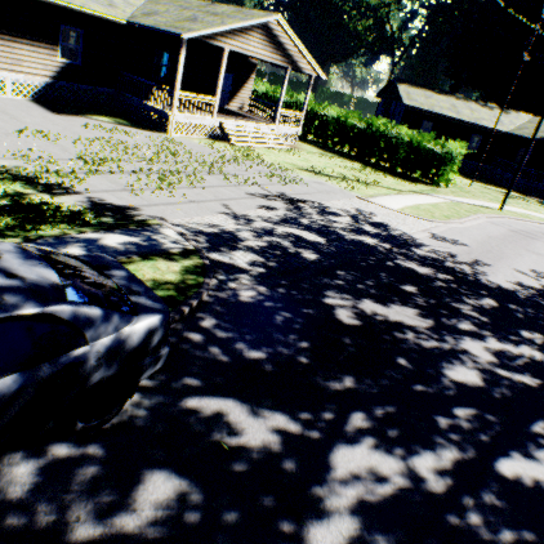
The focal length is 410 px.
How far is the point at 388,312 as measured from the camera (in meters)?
8.57

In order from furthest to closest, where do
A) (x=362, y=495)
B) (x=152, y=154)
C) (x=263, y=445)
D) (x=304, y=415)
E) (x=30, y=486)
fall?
(x=152, y=154) > (x=304, y=415) > (x=263, y=445) > (x=362, y=495) > (x=30, y=486)

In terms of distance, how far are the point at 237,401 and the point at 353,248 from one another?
699 cm

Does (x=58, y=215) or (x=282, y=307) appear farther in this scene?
(x=58, y=215)

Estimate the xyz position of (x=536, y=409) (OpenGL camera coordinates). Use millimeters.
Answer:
(4369, -2228, -6796)

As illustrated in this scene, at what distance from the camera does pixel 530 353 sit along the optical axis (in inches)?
333

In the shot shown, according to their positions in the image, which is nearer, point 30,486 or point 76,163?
point 30,486

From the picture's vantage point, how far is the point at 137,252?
8189mm

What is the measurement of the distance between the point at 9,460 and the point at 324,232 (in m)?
9.22

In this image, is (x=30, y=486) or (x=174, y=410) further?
(x=174, y=410)

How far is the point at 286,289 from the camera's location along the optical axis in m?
8.43

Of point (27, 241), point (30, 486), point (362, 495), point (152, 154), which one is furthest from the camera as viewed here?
point (152, 154)

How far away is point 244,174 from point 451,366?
445 inches

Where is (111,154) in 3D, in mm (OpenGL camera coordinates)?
(-5472, 4101, -14138)

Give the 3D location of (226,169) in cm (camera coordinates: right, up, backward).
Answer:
(-178, 414, -1624)

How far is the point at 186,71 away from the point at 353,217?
16.1 meters

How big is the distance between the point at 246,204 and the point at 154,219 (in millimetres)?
3738

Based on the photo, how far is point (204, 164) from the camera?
1612cm

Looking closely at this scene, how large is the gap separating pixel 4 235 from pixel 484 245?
49.1 feet

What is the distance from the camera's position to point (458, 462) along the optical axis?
17.7 ft

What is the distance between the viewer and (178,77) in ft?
59.9

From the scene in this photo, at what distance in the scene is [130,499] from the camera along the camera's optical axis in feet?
13.5

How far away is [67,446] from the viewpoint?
4.44 m
